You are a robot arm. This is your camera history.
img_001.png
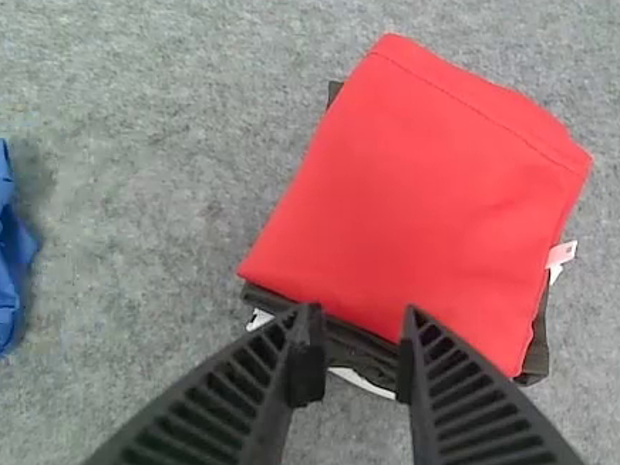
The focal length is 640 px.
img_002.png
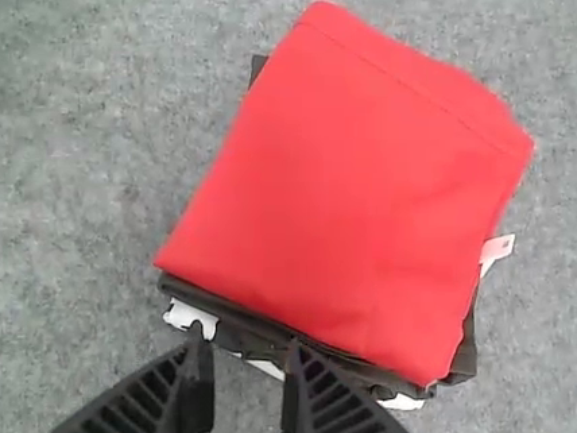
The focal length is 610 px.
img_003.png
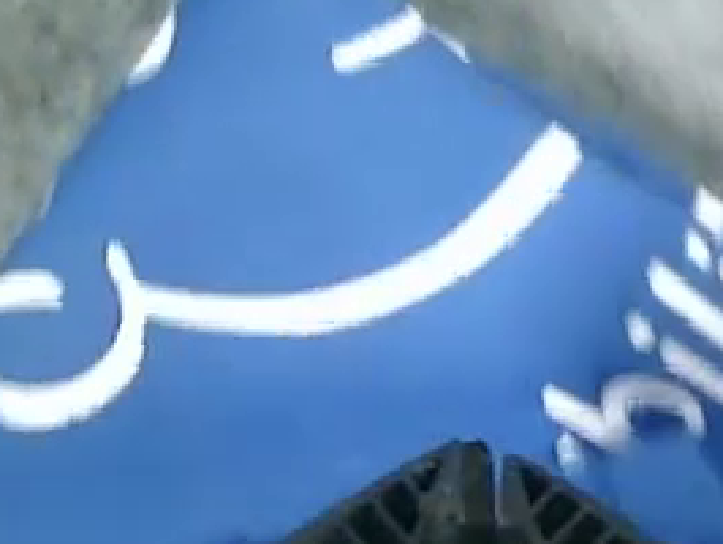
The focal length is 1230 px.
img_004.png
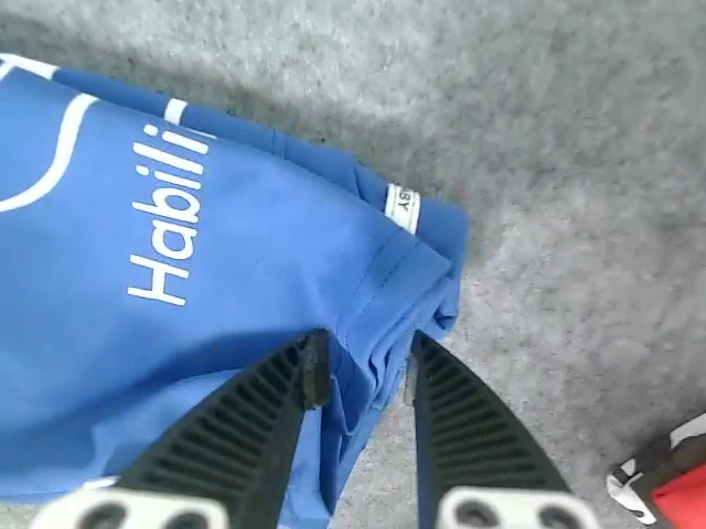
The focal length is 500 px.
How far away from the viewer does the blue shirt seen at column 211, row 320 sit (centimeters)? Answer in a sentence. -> Looking through the camera, the blue shirt seen at column 211, row 320 is about 14.8 cm away.
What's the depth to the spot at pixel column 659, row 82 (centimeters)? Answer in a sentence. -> The z-distance from the camera to the spot at pixel column 659, row 82 is 15.6 cm.
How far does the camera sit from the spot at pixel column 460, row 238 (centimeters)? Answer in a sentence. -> The camera's distance to the spot at pixel column 460, row 238 comes out to 15.1 cm.
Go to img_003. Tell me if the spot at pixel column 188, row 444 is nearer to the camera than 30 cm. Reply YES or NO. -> YES
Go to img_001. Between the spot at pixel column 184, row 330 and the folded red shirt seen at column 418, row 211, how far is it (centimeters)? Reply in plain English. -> Straight-line distance, the folded red shirt seen at column 418, row 211 to the spot at pixel column 184, row 330: 13.2 cm.
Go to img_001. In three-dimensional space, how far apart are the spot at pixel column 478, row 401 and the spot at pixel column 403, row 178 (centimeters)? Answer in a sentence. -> The 3D distance between the spot at pixel column 478, row 401 and the spot at pixel column 403, row 178 comes to 23.4 cm.
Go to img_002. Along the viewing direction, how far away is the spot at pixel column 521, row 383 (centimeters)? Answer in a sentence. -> The estimated depth of the spot at pixel column 521, row 383 from the camera is 35.8 cm.
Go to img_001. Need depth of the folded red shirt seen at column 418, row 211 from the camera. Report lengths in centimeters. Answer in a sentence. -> The folded red shirt seen at column 418, row 211 lies at roughly 32.3 cm from the camera.
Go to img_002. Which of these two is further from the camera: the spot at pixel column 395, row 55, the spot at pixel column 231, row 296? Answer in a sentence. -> Of the two, the spot at pixel column 395, row 55 and the spot at pixel column 231, row 296, the farther is the spot at pixel column 395, row 55.
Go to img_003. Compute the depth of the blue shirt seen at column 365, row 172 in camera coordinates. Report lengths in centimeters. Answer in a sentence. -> Seen from the camera, the blue shirt seen at column 365, row 172 lies at a depth of 15.5 cm.
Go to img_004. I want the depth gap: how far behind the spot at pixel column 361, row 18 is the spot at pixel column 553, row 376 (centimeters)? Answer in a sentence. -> Relative to the camera, the spot at pixel column 553, row 376 is deeper than the spot at pixel column 361, row 18 by 5.5 cm.
